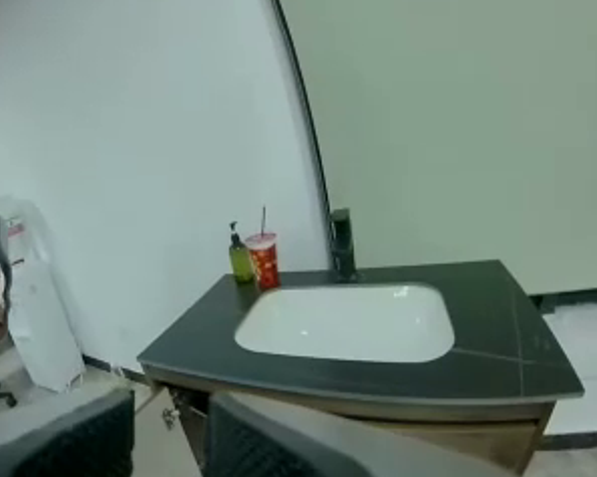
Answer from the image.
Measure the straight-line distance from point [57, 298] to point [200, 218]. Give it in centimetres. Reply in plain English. The segment joining point [57, 298] and point [200, 218] has a length of 116 centimetres.
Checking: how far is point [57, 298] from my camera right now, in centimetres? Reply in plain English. The camera sees point [57, 298] at a depth of 134 centimetres.
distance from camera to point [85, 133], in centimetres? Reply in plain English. Point [85, 133] is at a depth of 99 centimetres.
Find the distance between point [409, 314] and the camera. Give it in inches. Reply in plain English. Looking through the camera, point [409, 314] is about 26 inches away.
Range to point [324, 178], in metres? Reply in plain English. The camera sees point [324, 178] at a depth of 0.97 metres.
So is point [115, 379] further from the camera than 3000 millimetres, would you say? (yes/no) No.
